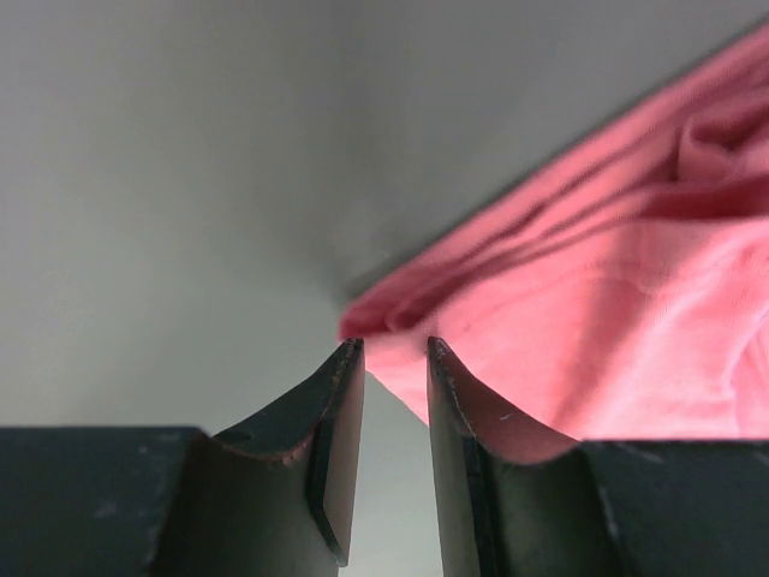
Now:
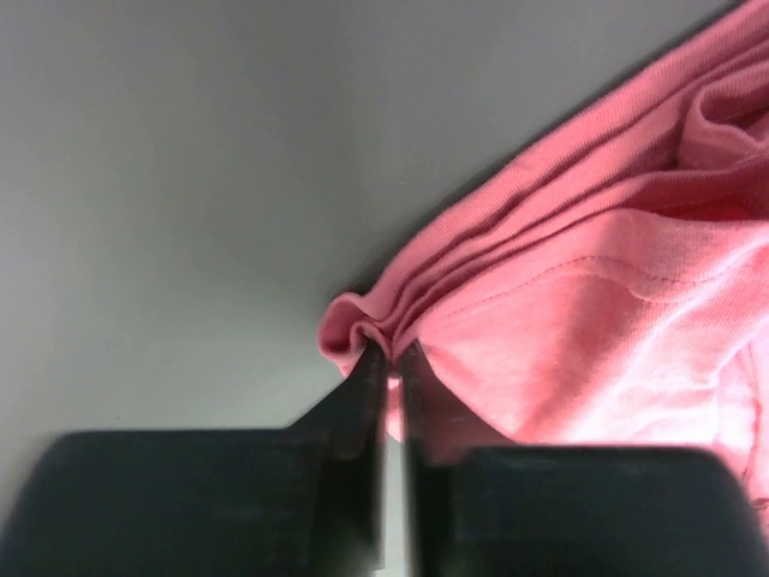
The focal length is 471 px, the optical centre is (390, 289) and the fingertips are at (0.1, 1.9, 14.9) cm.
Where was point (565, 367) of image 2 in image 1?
[585, 363]
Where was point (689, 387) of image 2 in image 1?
[699, 382]
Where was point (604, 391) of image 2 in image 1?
[620, 383]
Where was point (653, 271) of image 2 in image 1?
[654, 267]
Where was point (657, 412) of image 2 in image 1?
[671, 404]
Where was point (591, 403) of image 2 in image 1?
[609, 395]
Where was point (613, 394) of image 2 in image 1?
[628, 386]
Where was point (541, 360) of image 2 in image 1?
[565, 358]
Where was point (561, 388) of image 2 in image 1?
[582, 383]
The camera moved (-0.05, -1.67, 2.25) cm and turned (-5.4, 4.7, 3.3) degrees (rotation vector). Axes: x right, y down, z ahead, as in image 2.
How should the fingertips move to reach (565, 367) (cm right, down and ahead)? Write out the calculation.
In image 1: (585, 363)
Lens distortion: small
Without the rotation = (585, 363) rotated by (5.4, -4.7, -3.3) degrees = (542, 307)
Parallax in y = 307 − 367 = -60 px
Pixels from centre = 307 − 289 = 18 px
Depth = (focal length × move down − pixels from centre × move ahead) ÷ parallax = (471 × (-1.67) − 18 × 2.25) ÷ (-60) = (-786.57 − 40.5) ÷ (-60) = -827.07 ÷ (-60) = 13.8 cm
Right of the camera = (x − centre x) × depth ÷ focal length = (565 − 390) × 13.8 ÷ 471 = 5.1 cm
Down from the camera = (y − centre y) × depth ÷ focal length = (367 − 289) × 13.8 ÷ 471 = 2.3 cm
From the fingertips = (right, down, depth) − fingertips = (5.1, 2.3, 13.8) − (0.1, 1.9, 14.9) = (5.0, 0.4, -1.1) cm
Between the fingers? no
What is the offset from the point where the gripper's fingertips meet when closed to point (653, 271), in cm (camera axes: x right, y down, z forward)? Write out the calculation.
In image 1: (654, 267)
Lens distortion: small
Without the rotation = (654, 267) rotated by (5.4, -4.7, -3.3) degrees = (605, 210)
Parallax in y = 210 − 271 = -61 px
Pixels from centre = 210 − 289 = -79 px
Depth = (focal length × move down − pixels from centre × move ahead) ÷ parallax = (471 × (-1.67) − (-79) × 2.25) ÷ (-61) = (-786.57 − (-177.75)) ÷ (-61) = -608.82 ÷ (-61) = 10.0 cm
Right of the camera = (x − centre x) × depth ÷ focal length = (653 − 390) × 10.0 ÷ 471 = 5.6 cm
Down from the camera = (y − centre y) × depth ÷ focal length = (271 − 289) × 10.0 ÷ 471 = -0.4 cm
From the fingertips = (right, down, depth) − fingertips = (5.6, -0.4, 10.0) − (0.1, 1.9, 14.9) = (5.5, -2.3, -4.9) cm
Between the fingers? no
